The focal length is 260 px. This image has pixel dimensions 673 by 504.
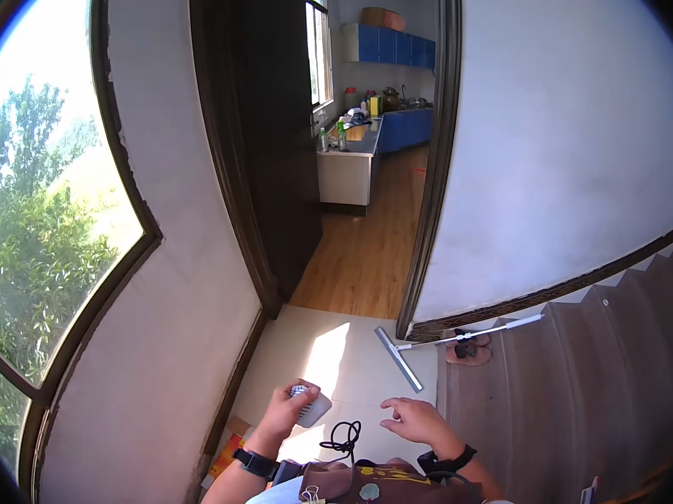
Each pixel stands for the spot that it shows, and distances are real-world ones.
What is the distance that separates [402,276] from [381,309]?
339 mm

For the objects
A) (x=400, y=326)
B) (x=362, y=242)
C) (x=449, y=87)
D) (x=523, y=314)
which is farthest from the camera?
(x=362, y=242)

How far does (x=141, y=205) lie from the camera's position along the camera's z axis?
24.24 inches

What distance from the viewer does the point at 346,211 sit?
2.23 m

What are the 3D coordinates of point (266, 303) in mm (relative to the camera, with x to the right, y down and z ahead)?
(-409, 299, 1444)

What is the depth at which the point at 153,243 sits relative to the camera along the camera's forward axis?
68.7 cm

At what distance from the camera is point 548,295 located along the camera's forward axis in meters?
0.98

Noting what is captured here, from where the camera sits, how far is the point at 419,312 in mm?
1243

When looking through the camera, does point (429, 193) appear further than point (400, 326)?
No

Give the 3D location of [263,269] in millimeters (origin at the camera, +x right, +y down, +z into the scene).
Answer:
(-397, 97, 1359)

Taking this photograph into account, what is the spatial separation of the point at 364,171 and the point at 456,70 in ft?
4.86

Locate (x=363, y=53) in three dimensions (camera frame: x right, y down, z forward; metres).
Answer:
(0.312, -2.357, 2.371)

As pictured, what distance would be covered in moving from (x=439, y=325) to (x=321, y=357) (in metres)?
0.68

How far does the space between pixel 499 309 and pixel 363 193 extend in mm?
1434

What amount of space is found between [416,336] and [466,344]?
1.014 ft

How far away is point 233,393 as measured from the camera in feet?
3.77

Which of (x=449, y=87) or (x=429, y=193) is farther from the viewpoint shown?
(x=429, y=193)

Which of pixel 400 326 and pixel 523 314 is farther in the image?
pixel 400 326

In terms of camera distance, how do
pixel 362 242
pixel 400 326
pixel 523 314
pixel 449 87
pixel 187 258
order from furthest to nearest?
pixel 362 242
pixel 400 326
pixel 523 314
pixel 187 258
pixel 449 87

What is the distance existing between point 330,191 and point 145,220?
1.48 m

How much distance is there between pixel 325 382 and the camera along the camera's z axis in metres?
1.24

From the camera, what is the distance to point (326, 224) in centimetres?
217.9

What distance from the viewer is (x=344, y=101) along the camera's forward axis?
2671 millimetres
